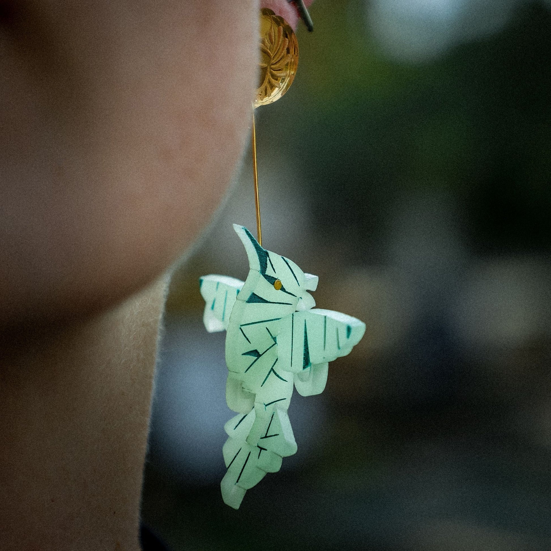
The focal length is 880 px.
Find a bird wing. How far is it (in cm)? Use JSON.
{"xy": [315, 345], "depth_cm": 13.5}
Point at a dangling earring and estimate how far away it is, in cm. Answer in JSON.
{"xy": [269, 318], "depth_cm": 13.7}
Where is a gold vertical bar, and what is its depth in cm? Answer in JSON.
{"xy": [255, 181], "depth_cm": 16.1}
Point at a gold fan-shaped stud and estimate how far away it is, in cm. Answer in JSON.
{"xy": [275, 57], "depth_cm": 15.7}
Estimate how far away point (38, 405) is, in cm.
12.8
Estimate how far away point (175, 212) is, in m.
0.121
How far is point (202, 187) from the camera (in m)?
0.123
